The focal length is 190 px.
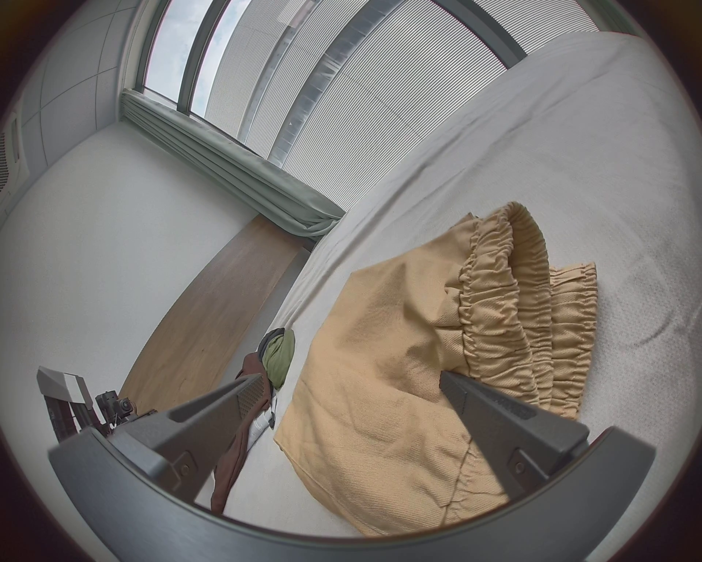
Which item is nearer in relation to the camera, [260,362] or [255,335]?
[260,362]

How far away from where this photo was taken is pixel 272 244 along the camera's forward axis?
3.843 ft

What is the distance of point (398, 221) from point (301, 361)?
323 millimetres

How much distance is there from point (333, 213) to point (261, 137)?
0.694m

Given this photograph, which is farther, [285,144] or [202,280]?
[285,144]

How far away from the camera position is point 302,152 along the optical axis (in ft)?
3.227

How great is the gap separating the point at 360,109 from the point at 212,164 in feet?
3.307

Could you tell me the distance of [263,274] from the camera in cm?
105.6

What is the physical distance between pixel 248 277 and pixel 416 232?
3.269 feet

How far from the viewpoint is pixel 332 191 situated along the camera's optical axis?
1131mm

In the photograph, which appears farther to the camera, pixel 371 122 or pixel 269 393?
pixel 371 122

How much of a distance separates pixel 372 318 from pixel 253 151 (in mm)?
1411

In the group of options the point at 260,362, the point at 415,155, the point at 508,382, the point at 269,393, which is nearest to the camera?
the point at 508,382

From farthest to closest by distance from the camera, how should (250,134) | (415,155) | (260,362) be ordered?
(250,134) → (415,155) → (260,362)

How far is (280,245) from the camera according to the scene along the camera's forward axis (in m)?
1.197

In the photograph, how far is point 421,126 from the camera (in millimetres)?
745

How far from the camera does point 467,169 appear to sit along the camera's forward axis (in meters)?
0.231

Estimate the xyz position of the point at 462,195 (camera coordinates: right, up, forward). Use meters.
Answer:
(0.146, 0.112, 0.211)

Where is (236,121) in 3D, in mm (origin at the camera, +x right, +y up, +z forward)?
(-738, 1038, 880)

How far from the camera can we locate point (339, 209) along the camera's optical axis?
1203 mm

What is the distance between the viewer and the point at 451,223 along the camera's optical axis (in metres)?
0.200

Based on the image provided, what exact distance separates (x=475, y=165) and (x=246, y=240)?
1199 millimetres

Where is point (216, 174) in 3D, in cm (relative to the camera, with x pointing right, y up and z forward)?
(-91.2, 73.4, 102.1)
